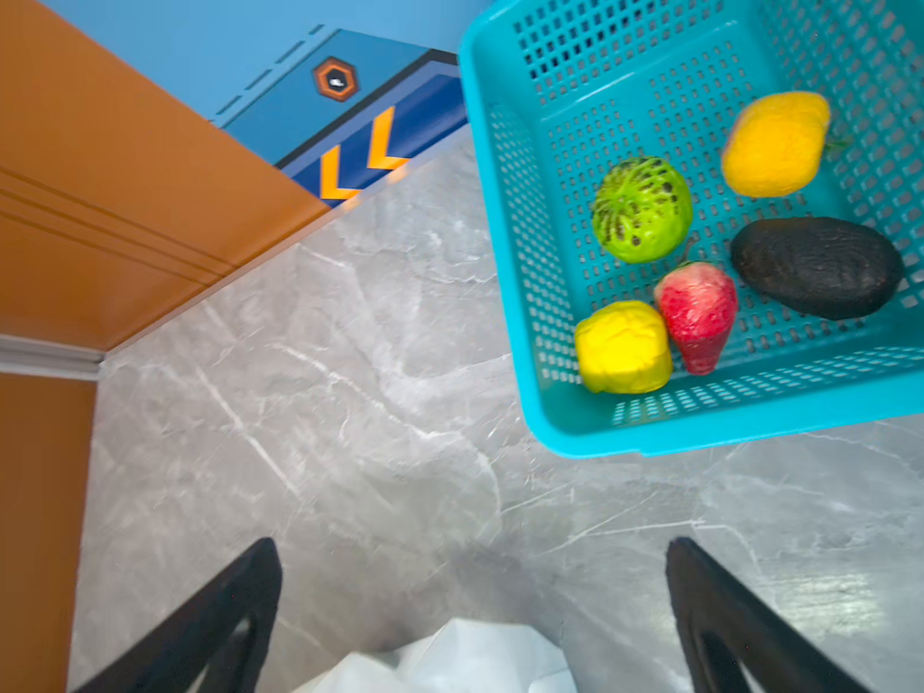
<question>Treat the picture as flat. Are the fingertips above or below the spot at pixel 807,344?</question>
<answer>Below.</answer>
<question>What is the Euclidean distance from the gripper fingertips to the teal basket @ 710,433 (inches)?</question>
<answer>6.4 in.</answer>
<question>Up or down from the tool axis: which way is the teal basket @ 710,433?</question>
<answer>Down.</answer>
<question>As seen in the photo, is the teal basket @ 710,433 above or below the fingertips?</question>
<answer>Above.</answer>
